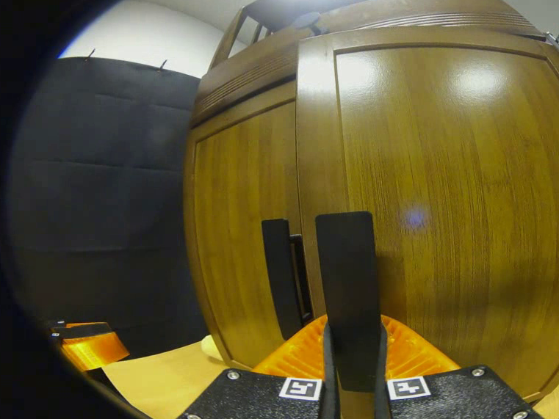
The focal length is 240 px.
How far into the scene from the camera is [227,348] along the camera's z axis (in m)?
0.351

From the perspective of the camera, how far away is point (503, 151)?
0.317 feet

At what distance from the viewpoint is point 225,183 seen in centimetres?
31.5

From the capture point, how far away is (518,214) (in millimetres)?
93

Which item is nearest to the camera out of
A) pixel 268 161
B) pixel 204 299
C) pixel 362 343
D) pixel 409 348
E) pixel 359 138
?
pixel 409 348

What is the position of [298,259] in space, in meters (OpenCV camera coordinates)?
(0.015, 0.050, 0.203)

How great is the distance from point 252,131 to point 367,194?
0.196 meters

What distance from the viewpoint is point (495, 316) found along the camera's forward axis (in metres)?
0.099

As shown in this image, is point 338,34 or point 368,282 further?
point 338,34

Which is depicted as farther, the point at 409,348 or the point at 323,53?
the point at 323,53

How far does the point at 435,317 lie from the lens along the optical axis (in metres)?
0.125

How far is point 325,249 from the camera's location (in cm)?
11.7

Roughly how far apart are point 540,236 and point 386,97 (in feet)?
0.535

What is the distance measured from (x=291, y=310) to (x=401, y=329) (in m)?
0.118

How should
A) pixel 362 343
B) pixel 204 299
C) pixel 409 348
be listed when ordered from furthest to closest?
pixel 204 299 → pixel 362 343 → pixel 409 348

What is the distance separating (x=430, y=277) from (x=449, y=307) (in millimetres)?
33

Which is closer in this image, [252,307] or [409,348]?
[409,348]

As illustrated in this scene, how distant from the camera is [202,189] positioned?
352 mm

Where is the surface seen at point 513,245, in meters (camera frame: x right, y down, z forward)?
(0.151, 0.029, 0.096)

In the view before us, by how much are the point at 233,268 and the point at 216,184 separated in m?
0.131

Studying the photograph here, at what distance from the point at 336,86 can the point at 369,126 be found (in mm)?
49

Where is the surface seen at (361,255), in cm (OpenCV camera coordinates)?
(4.0, 2.7, 11.1)

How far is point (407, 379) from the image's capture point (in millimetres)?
52
